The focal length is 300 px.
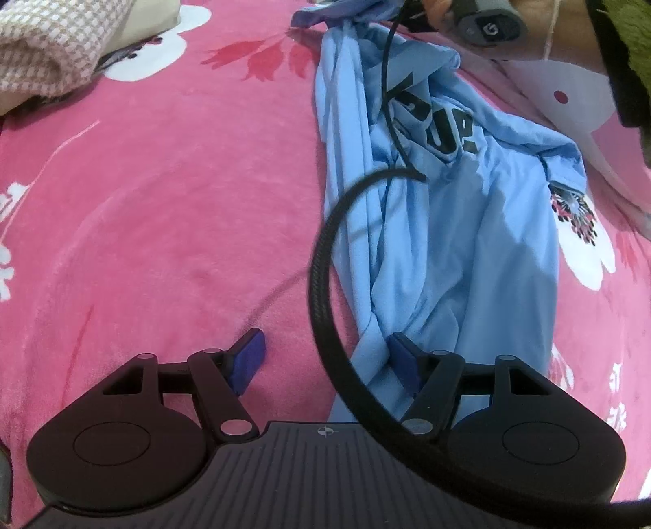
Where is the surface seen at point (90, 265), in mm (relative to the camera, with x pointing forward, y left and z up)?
(125, 123, 4)

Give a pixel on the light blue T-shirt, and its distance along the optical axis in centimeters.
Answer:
(447, 227), 18.5 centimeters

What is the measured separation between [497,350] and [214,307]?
0.160 meters

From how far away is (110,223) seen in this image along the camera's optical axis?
0.445 ft

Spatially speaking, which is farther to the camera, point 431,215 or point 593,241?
point 593,241

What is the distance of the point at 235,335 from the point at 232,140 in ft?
0.389

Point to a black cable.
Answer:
(321,260)

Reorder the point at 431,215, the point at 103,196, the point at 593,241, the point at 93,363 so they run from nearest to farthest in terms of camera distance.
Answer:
1. the point at 93,363
2. the point at 103,196
3. the point at 431,215
4. the point at 593,241

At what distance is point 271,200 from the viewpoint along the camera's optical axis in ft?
0.545

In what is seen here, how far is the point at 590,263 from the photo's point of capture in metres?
0.286

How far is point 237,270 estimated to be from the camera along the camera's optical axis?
0.486 feet

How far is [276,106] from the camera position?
192 mm

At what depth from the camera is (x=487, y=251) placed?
0.188 metres

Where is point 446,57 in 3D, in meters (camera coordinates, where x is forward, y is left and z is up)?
(0.211, -0.105, 0.193)

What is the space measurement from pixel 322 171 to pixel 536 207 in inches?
7.40

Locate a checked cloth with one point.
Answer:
(49, 44)

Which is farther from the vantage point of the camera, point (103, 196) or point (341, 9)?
point (341, 9)

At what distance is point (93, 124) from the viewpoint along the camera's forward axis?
0.500ft

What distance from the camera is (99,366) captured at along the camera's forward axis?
0.367ft

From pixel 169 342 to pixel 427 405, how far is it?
4.49 inches
